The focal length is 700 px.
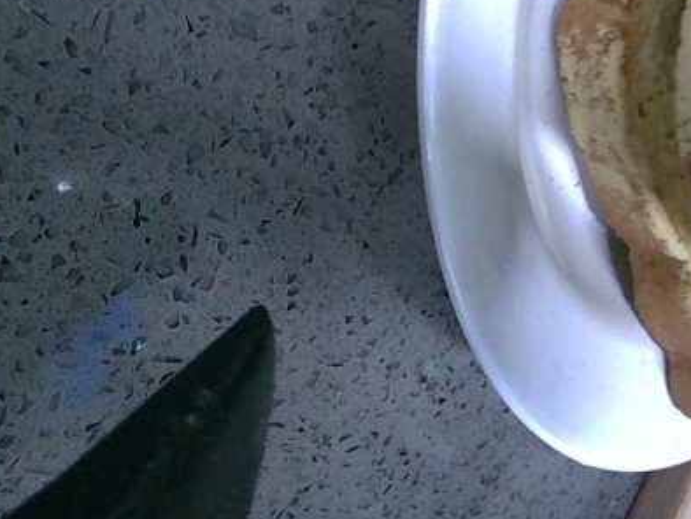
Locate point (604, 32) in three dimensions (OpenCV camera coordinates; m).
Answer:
(0.048, -0.042, 0.123)

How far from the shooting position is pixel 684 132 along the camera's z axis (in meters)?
0.107

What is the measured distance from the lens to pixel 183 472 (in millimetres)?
73

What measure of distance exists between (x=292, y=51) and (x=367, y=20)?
0.050 ft

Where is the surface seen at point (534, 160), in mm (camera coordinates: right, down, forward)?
(38, -20, 137)

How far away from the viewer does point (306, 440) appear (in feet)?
0.465

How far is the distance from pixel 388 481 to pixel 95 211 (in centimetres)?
8.7

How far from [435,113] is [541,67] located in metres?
0.052

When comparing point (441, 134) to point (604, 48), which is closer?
point (441, 134)

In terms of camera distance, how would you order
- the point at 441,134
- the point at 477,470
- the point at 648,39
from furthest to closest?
1. the point at 477,470
2. the point at 648,39
3. the point at 441,134

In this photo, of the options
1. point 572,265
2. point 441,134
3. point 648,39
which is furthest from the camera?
point 572,265

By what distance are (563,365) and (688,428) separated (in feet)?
0.176

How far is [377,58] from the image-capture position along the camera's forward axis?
0.122 m

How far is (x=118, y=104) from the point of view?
0.103 meters

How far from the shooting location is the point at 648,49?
0.119 m

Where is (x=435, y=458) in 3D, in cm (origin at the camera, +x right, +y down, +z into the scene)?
(2.1, 4.5, 16.3)

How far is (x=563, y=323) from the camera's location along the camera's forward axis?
0.446 feet

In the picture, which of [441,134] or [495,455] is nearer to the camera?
[441,134]

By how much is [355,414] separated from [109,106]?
7.7 centimetres

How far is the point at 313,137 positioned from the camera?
12.1 cm

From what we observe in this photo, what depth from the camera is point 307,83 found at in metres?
0.117

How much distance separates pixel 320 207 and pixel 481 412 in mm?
71

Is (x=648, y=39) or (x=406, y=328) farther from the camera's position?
(x=406, y=328)
